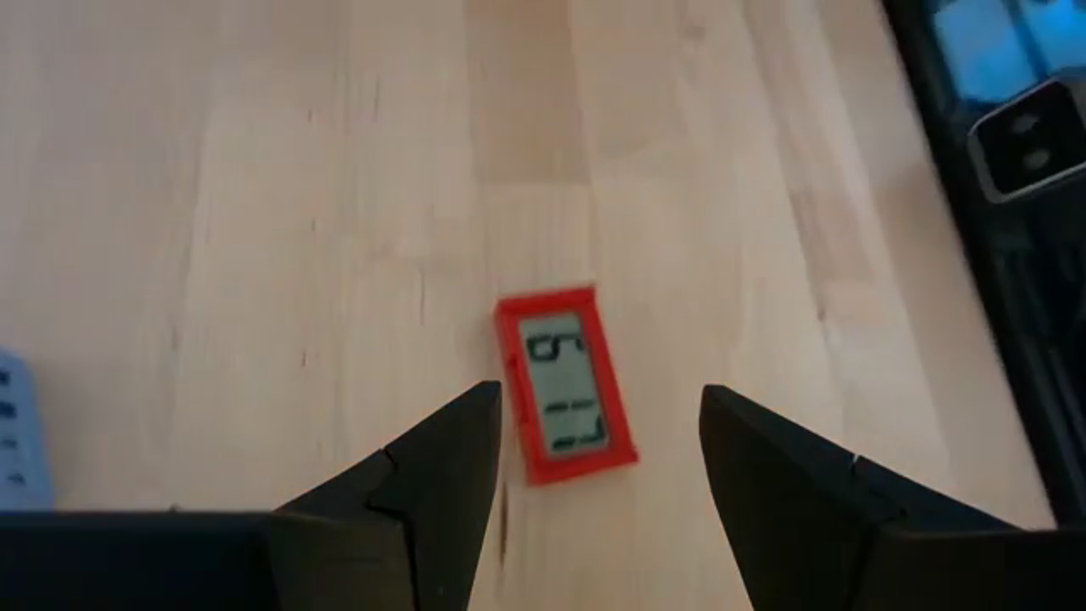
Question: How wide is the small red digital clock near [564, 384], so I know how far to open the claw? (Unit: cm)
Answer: 3.5 centimetres.

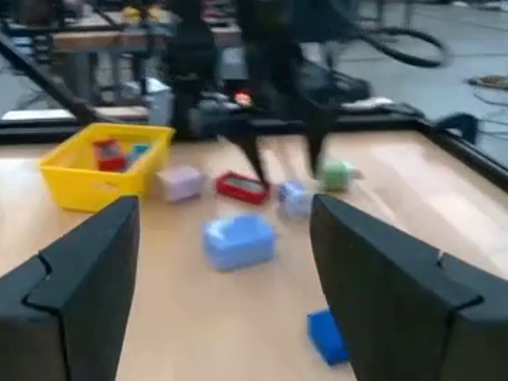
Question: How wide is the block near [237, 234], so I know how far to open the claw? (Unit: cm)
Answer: 4.6 centimetres.

